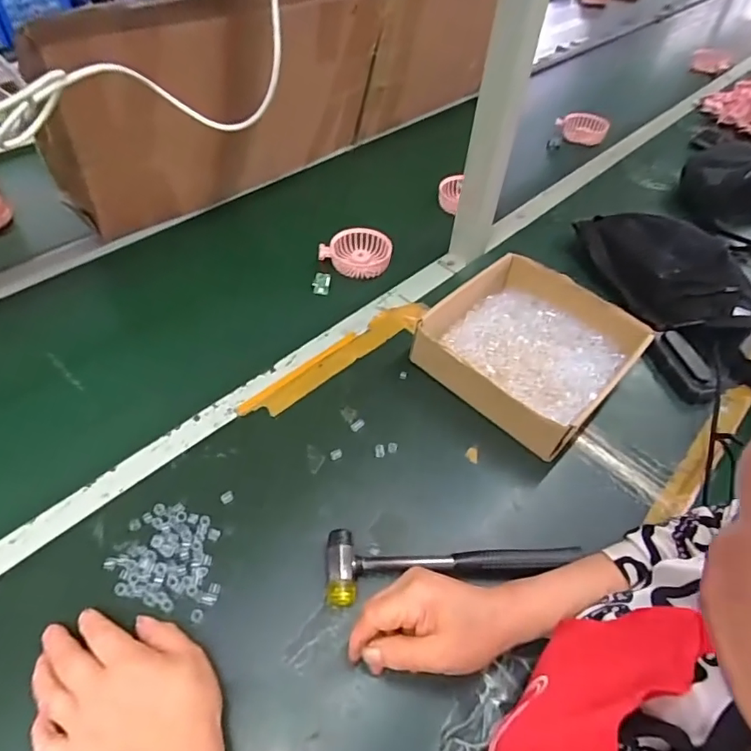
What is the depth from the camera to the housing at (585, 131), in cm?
108.7
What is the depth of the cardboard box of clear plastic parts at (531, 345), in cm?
61.5
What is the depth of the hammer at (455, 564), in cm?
46.7
